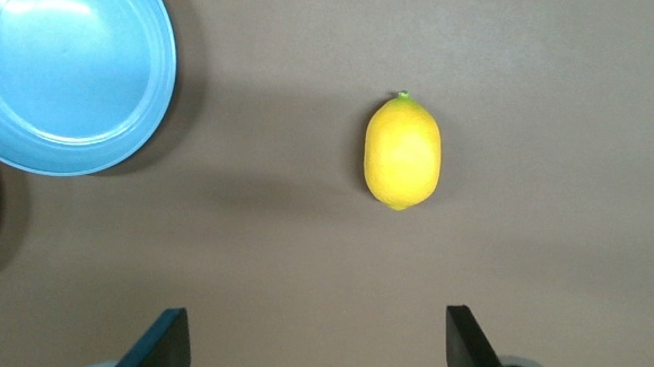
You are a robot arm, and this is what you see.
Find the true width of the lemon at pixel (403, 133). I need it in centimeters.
About 5.6cm.
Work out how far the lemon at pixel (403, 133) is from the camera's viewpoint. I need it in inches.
About 12.4in.
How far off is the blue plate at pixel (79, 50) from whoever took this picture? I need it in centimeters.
About 35.2cm.
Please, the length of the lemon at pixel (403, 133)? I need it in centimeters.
About 9.2cm.
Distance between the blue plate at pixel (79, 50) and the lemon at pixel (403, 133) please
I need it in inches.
About 10.6in.
